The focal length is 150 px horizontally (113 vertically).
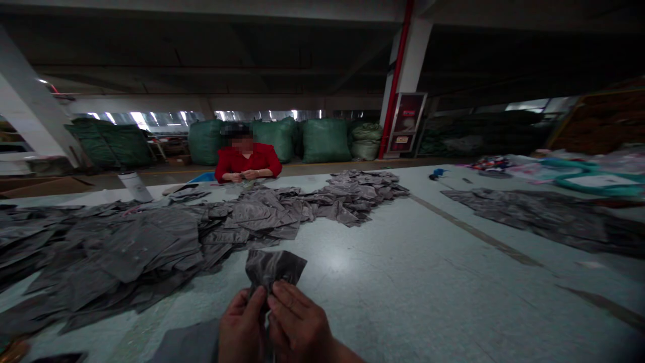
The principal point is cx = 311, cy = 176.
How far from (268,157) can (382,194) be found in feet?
2.819

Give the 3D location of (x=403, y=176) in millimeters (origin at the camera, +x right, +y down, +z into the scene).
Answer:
(708, -5, 1187)

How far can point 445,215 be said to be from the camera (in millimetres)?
666

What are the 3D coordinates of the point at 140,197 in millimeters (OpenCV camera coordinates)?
(-994, 158, 889)

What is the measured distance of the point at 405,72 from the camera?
3.733 metres

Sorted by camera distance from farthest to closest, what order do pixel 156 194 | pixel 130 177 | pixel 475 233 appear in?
pixel 156 194 → pixel 130 177 → pixel 475 233

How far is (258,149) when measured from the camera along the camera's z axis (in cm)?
118.3

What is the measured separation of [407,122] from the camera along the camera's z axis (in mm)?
4849

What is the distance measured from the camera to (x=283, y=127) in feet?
14.589

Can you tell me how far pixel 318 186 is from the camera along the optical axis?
1043 mm

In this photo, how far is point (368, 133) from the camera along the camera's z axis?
4.840 meters

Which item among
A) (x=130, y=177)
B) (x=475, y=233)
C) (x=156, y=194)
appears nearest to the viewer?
(x=475, y=233)

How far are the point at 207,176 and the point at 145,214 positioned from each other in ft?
5.522

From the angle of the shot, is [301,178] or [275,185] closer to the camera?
[275,185]

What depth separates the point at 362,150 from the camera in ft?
16.948

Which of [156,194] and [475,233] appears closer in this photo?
[475,233]

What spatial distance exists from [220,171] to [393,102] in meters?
5.062

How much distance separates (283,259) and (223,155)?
1.108 metres

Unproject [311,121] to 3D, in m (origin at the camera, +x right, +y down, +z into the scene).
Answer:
(0.007, -2.269, 4.815)

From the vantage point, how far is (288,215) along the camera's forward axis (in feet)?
2.061

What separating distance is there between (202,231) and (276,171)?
30.83 inches

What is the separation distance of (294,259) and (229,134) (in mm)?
1153
